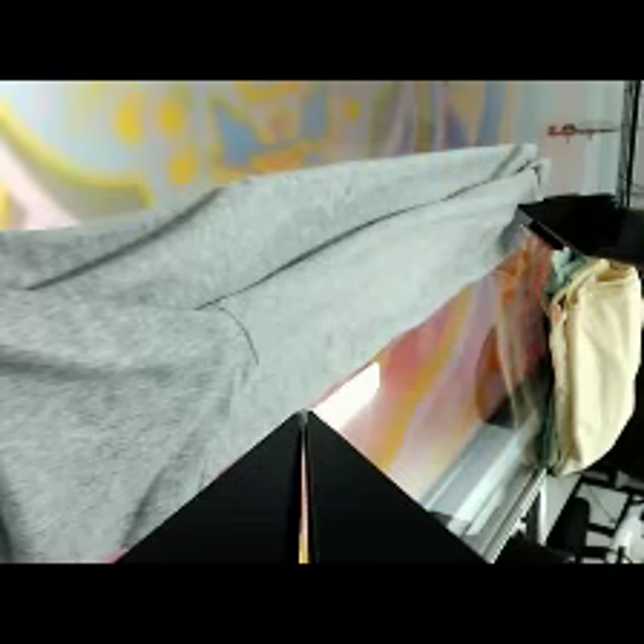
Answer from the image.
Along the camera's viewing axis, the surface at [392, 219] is 52.5 cm out.
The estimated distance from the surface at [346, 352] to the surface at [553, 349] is 43.7 cm.
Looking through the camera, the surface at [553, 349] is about 84.1 cm away.
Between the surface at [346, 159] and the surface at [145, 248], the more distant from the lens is the surface at [346, 159].
